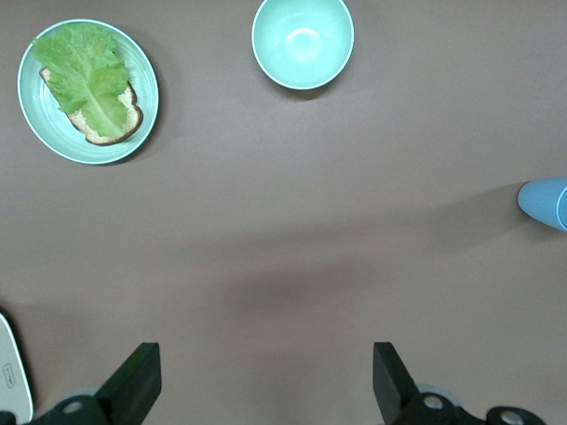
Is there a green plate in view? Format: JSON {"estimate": true}
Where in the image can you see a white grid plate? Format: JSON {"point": null}
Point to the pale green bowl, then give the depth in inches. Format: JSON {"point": [303, 34], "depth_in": 20}
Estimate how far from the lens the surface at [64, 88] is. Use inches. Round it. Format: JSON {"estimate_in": 20}
